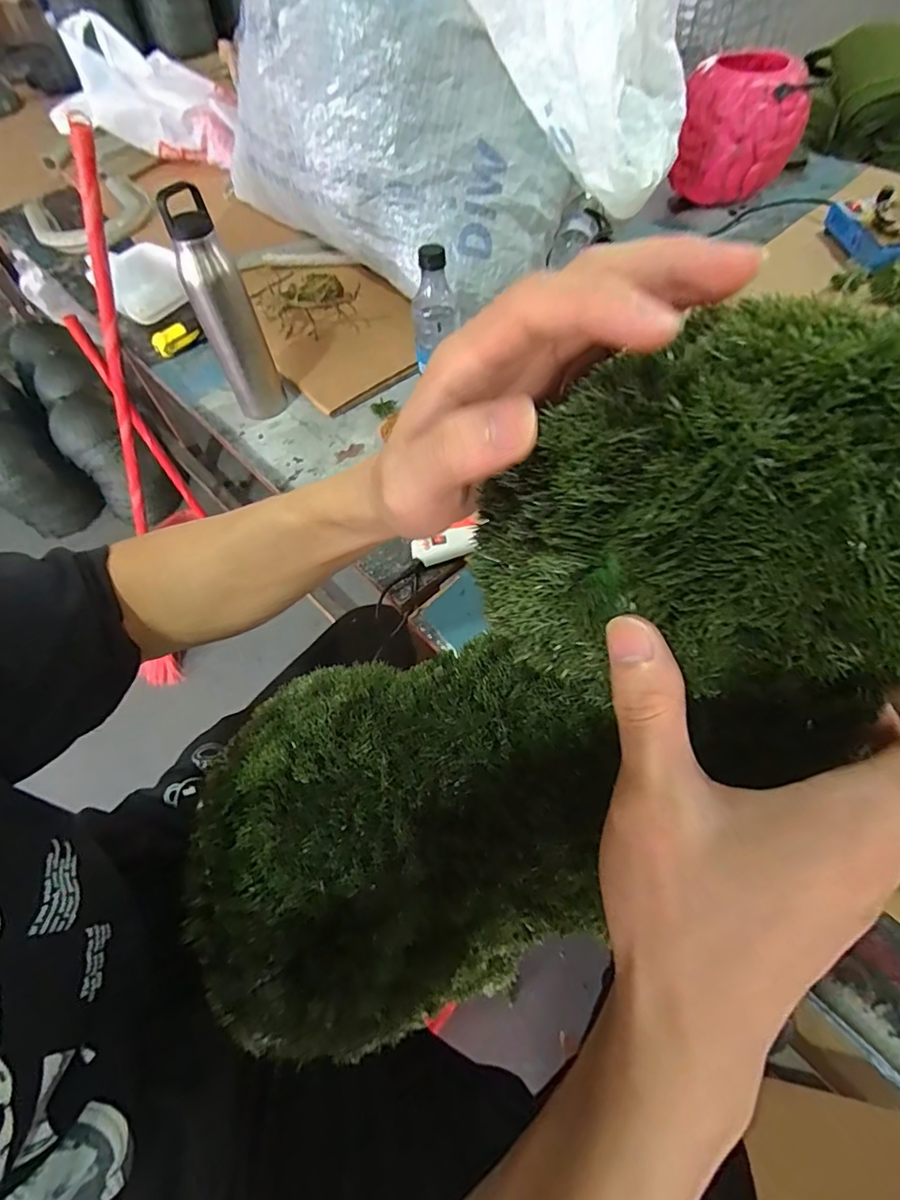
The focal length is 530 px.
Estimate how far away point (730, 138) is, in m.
0.789
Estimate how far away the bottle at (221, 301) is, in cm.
61.2
